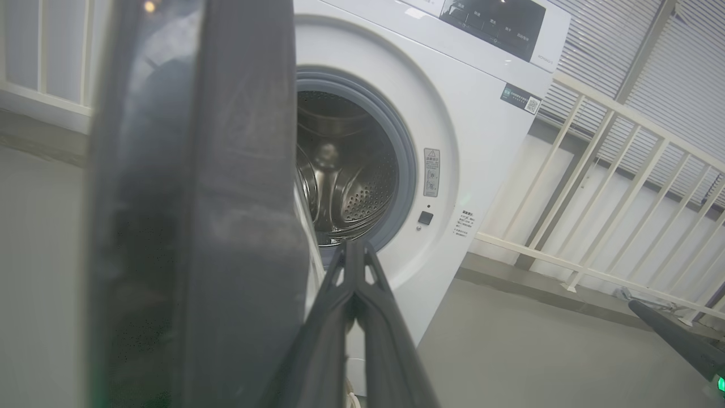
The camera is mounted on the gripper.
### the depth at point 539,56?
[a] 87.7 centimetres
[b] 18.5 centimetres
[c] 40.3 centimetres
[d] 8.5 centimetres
c

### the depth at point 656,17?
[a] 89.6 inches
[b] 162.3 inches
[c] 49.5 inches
c

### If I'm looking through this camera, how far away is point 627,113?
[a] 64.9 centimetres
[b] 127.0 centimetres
b

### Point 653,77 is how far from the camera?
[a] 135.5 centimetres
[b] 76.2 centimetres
a

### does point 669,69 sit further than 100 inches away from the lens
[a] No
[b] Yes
a

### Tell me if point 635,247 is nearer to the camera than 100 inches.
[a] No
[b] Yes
b

